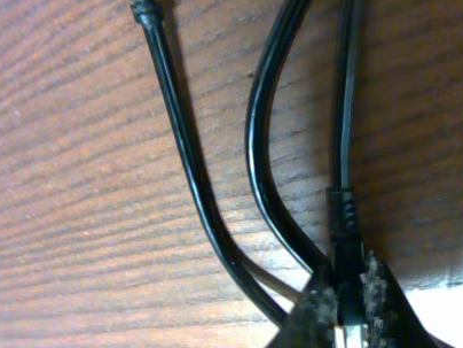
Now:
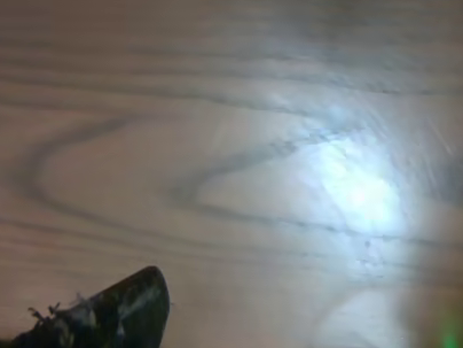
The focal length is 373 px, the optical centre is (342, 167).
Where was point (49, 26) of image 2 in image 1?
[7, 300]
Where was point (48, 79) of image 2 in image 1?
out of view
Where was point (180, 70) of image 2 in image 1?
[132, 326]
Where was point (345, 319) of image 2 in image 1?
out of view
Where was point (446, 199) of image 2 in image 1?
out of view
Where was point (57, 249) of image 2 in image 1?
out of view
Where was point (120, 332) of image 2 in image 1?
on the gripper
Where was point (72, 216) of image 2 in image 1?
out of view
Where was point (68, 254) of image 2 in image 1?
out of view
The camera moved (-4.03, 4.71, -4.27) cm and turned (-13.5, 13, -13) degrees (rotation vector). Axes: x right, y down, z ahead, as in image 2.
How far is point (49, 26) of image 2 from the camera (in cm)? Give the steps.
Same point in image 1: (7, 300)
Lens distortion: small
Corrected for the turn = (7, 300) rotated by (13.5, -13, 13) degrees = (-189, 124)
Parallax in x = -189 − 49 = -238 px
Pixels from centre = -189 − 342 = -531 px
Depth = (focal length × move right − pixels from centre × move ahead) / parallax = (373 × (-4.03) − (-531) × (-4.27)) / (-238) = (-1503.19 − 2267.37) / (-238) = -3770.56 / (-238) = 15.8 cm
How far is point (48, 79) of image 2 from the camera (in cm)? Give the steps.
Same point in image 1: out of view, so can't triangulate
Depth by eye ≈ 17.1 cm
